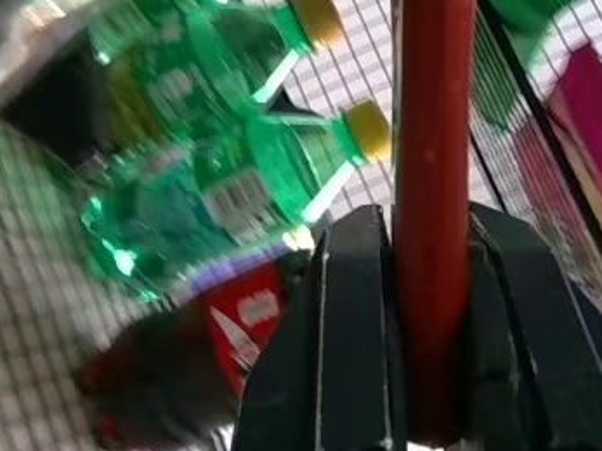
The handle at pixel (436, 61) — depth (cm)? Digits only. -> 6.6
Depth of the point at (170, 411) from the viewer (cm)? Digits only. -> 28.8
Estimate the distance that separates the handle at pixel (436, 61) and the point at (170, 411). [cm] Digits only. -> 24.8
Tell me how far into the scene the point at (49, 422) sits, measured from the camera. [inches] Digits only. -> 10.7
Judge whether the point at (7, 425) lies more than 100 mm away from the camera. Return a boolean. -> True
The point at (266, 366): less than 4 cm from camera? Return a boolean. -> False
